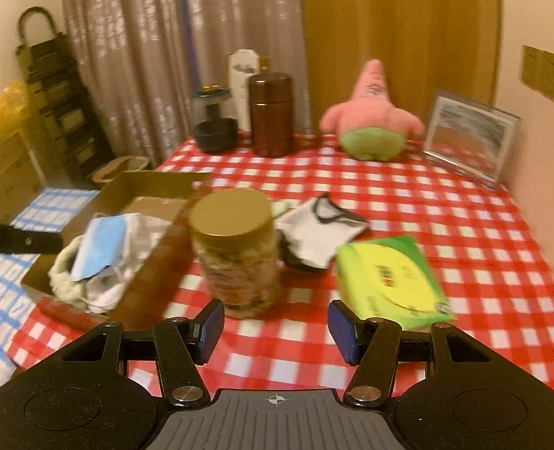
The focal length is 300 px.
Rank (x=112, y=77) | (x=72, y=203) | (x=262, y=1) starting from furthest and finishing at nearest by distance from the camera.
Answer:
(x=112, y=77), (x=262, y=1), (x=72, y=203)

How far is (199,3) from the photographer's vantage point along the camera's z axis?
134.7cm

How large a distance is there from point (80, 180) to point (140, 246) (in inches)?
80.24

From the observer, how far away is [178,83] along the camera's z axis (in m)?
1.663

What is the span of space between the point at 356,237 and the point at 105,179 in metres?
1.990

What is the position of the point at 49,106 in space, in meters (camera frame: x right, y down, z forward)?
(-1.618, -0.861, 1.587)

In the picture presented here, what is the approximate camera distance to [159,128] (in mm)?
1954

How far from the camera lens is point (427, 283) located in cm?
28.6

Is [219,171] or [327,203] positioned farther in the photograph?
[219,171]

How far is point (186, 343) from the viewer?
0.306 ft

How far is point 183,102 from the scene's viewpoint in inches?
68.64

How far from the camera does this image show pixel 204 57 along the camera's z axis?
1559 mm

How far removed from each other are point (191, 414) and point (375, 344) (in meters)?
0.057

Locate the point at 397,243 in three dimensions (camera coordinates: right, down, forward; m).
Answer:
(0.143, 0.021, 0.342)

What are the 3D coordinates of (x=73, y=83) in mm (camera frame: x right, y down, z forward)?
(-1581, -1115, 1779)

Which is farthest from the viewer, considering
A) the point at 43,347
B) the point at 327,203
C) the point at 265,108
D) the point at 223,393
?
the point at 265,108

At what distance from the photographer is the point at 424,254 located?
43.5 centimetres

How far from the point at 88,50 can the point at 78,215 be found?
2026mm

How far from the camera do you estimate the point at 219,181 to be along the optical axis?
2.166 feet

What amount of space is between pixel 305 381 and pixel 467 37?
83.0 cm

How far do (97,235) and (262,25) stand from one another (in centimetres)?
150.4

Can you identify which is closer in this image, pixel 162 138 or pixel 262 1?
pixel 262 1

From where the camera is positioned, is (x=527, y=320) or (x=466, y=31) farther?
(x=466, y=31)
